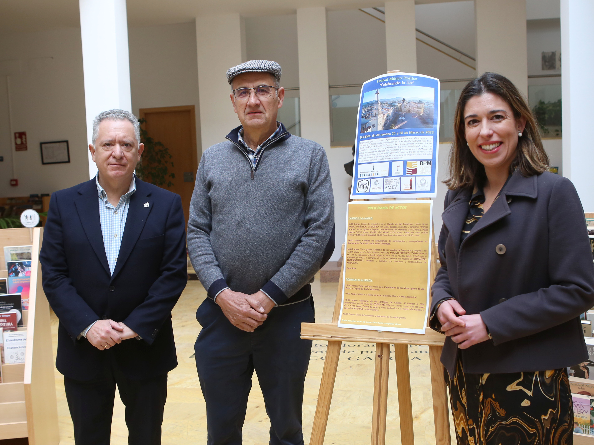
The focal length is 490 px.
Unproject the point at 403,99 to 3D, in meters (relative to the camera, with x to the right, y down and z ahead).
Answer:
(0.39, -0.45, 1.79)

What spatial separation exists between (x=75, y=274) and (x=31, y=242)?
1.06 m

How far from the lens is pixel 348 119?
789 centimetres

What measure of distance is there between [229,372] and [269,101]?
41.3 inches

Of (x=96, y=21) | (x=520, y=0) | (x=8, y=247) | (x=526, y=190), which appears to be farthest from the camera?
(x=520, y=0)

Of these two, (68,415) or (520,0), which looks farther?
(520,0)

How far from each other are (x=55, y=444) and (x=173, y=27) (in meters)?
7.68

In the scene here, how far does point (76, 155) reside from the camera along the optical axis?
27.2ft

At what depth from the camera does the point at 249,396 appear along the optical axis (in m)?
3.31

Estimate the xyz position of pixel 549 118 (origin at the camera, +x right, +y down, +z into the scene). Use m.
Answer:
(4.30, -1.78, 8.35)

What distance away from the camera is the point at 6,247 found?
8.60ft

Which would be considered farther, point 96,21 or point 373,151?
point 96,21

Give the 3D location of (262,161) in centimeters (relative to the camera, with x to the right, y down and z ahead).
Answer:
(-13, -24, 187)

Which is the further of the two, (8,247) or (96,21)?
(96,21)

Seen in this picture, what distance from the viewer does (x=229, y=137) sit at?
1940mm

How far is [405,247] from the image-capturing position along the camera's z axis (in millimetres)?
1710

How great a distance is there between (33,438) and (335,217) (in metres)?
5.67

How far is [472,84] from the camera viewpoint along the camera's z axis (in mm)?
1440

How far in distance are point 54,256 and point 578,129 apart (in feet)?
12.6

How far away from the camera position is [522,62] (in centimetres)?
656

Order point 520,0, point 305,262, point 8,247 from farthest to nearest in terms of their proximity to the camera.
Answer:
point 520,0
point 8,247
point 305,262

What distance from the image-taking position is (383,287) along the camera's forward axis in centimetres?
173

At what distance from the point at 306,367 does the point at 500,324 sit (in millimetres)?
843
